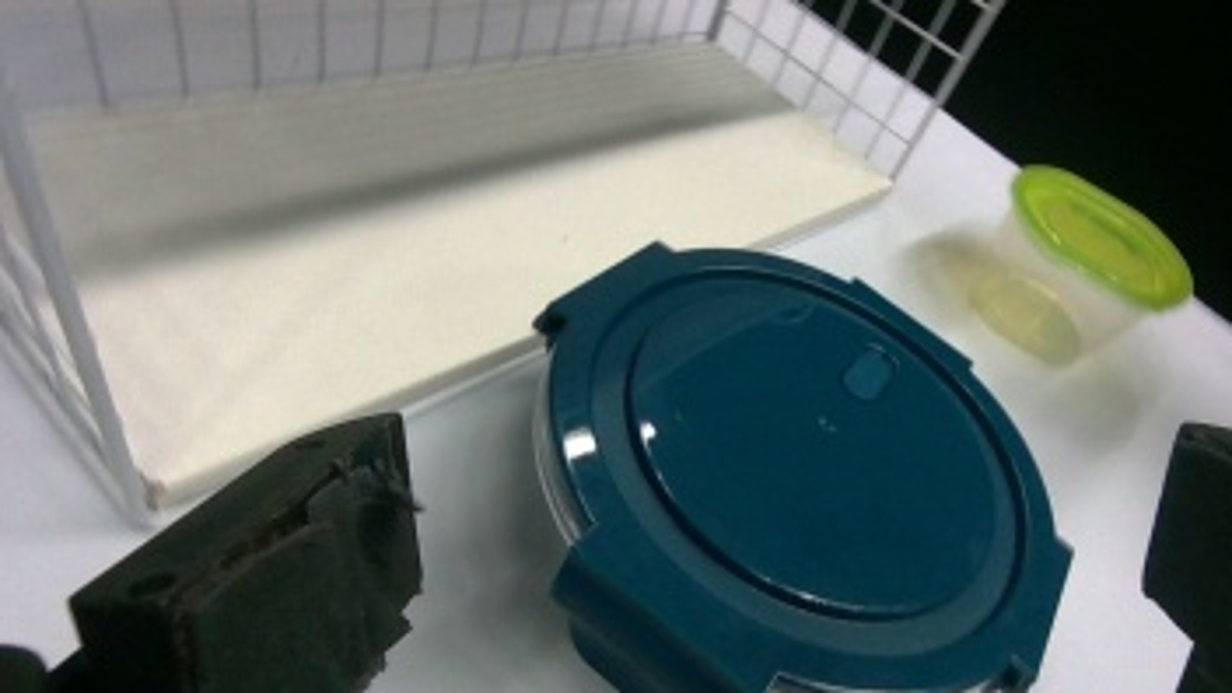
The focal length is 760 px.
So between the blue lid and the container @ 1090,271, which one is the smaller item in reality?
container
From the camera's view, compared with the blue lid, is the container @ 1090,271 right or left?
right
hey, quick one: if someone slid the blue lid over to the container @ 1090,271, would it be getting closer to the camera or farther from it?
farther
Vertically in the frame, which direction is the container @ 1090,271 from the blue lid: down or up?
up
